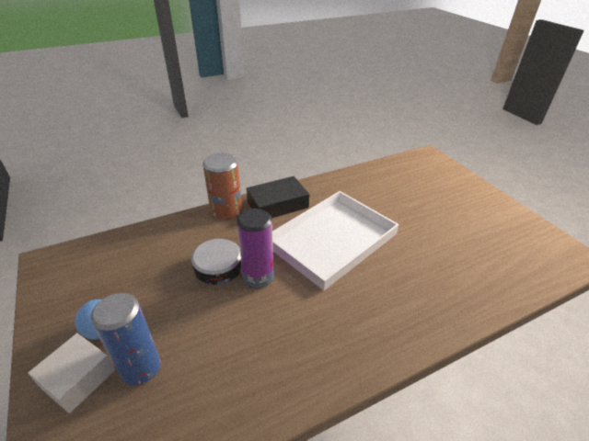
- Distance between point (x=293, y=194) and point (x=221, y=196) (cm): 14.7 cm
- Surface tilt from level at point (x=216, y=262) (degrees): 0 degrees
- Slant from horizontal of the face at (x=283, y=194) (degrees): 0 degrees
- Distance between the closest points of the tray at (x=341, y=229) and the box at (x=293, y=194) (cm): 2.4 cm
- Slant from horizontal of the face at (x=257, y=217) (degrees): 0 degrees
